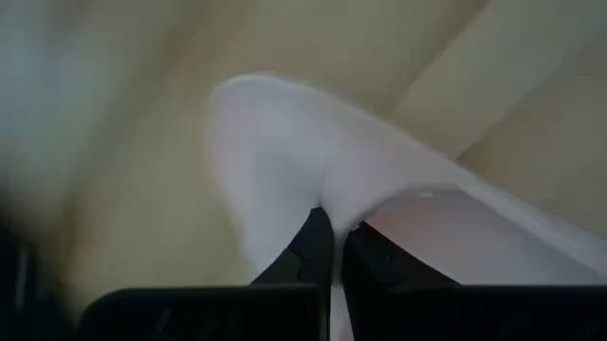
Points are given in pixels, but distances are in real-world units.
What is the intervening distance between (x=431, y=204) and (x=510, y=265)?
56 millimetres

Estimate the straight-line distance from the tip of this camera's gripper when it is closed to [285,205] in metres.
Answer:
0.08

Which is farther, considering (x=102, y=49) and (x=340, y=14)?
(x=102, y=49)

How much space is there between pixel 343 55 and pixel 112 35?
15.2cm

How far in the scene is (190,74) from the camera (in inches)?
7.57

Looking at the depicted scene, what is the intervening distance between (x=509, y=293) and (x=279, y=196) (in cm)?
15.9

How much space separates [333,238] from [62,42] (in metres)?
0.24

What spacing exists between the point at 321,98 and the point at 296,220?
2.92 inches

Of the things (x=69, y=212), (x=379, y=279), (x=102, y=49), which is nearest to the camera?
(x=379, y=279)

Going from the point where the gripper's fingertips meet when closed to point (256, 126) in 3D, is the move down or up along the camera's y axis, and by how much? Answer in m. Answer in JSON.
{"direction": "up", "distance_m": 0.048}

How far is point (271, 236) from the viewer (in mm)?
196

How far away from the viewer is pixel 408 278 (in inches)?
2.39

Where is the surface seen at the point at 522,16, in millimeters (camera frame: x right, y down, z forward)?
(107, -78, 150)

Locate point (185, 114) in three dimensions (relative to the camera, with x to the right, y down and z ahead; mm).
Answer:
(-78, -38, 198)

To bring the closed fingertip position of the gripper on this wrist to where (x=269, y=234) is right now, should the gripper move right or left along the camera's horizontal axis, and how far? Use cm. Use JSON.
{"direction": "left", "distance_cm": 3.3}

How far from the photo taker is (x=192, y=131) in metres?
0.20

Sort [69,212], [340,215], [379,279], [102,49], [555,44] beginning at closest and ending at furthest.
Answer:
[379,279], [340,215], [555,44], [102,49], [69,212]

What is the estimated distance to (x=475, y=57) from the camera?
0.516 ft

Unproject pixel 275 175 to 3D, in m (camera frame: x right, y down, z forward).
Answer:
(-0.018, 0.001, 0.187)

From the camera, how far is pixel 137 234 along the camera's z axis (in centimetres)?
22.4

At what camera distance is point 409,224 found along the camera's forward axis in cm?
17.9

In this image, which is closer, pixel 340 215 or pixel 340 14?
pixel 340 215

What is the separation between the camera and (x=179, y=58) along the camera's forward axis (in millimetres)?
192

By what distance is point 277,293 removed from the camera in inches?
1.37

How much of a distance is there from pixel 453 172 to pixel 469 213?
2.5 cm

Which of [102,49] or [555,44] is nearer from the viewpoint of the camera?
[555,44]

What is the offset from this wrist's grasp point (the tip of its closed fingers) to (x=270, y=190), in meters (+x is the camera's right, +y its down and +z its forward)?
(-0.032, -0.008, 0.081)
